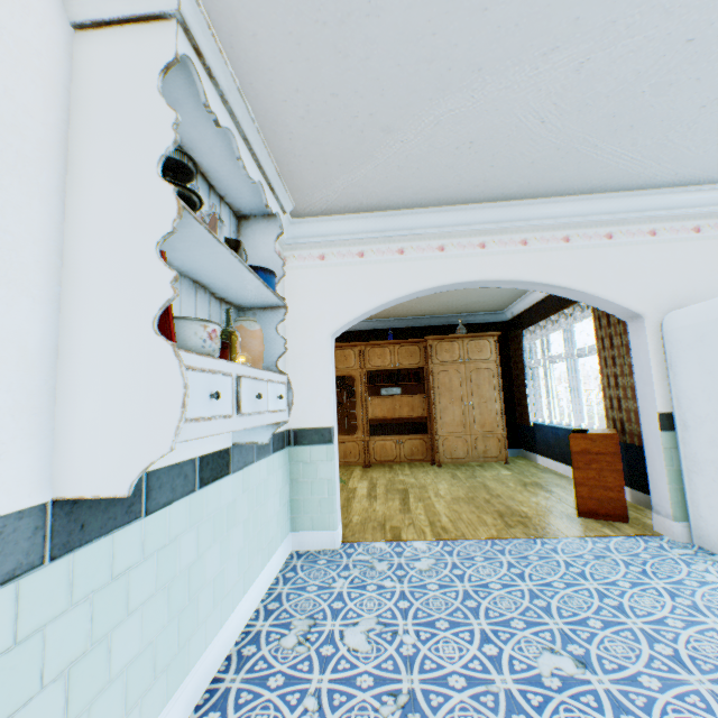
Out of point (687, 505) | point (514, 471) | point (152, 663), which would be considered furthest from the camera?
point (514, 471)

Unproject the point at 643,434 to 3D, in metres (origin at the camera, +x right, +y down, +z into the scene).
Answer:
(2.77, 0.74, 3.50)

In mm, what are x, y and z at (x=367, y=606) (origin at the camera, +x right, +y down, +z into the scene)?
(56, 1643, 2385)

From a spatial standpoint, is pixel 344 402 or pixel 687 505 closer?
pixel 687 505

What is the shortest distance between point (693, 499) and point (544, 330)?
3.91m

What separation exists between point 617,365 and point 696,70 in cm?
298

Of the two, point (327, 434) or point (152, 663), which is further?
point (327, 434)

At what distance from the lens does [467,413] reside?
7.09 meters

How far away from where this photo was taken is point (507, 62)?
2016 mm

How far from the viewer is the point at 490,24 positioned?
1.80 m

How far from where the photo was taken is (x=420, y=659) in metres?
1.88

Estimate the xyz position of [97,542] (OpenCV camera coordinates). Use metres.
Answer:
(-0.85, 0.60, 1.17)

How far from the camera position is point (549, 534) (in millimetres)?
3438

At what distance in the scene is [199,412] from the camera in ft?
3.82

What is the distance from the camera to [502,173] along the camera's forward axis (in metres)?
3.03

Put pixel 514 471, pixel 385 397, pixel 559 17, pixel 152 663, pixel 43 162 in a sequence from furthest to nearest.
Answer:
1. pixel 385 397
2. pixel 514 471
3. pixel 559 17
4. pixel 152 663
5. pixel 43 162

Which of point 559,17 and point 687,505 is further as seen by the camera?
point 687,505

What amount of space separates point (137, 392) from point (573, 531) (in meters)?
4.00

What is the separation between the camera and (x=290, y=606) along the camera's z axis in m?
2.43

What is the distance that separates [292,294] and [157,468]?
2.44 metres

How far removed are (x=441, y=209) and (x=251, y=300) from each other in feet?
7.49

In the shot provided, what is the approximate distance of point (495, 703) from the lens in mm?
1587

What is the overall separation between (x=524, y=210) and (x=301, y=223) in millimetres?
2204
